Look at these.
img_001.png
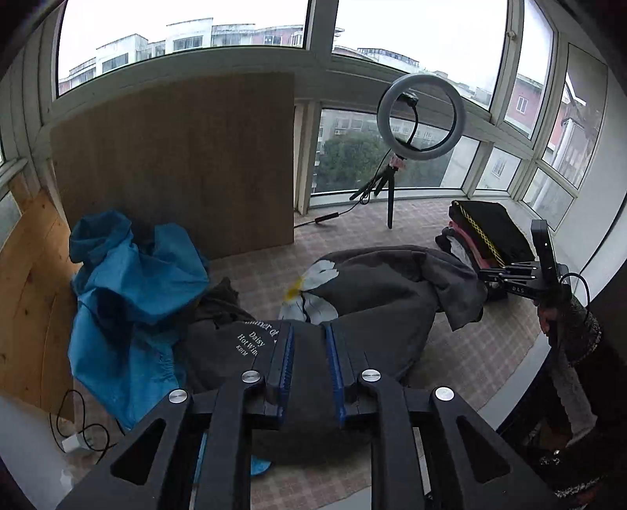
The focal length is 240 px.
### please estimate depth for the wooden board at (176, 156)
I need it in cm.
Approx. 36.2 cm

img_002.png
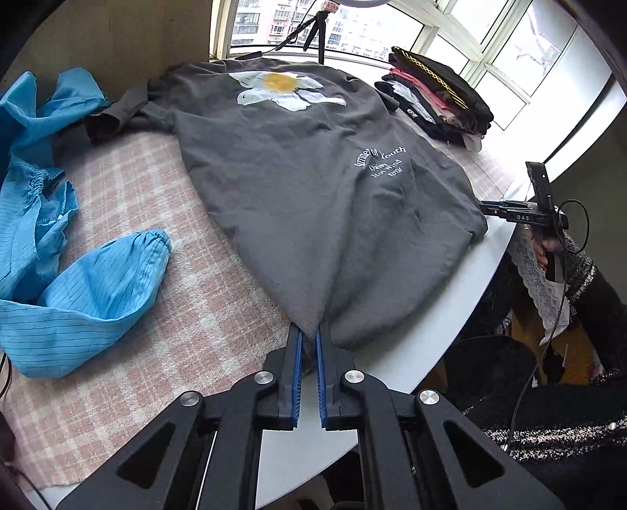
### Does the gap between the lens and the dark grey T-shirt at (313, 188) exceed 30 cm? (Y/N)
N

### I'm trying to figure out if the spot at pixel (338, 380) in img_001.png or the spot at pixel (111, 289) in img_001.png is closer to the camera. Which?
The spot at pixel (338, 380) in img_001.png

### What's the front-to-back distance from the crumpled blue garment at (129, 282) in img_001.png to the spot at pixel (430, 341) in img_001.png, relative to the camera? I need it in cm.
Approx. 17.2 cm

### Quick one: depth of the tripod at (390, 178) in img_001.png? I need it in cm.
Approx. 61.2 cm

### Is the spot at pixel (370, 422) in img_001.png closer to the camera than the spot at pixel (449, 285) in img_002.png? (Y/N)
Y

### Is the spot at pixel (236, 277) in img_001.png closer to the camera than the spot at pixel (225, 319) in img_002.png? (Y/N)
N

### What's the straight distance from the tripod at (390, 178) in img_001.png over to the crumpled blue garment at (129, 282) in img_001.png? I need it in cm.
Approx. 64.4 cm

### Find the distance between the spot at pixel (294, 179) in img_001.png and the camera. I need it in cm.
Approx. 63.4 cm

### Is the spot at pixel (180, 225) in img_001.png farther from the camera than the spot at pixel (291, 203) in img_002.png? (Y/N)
Y

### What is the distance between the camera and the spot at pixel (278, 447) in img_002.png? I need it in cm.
Approx. 12.9 cm

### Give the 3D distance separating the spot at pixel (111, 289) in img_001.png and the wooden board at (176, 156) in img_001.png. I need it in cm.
Approx. 25.8 cm

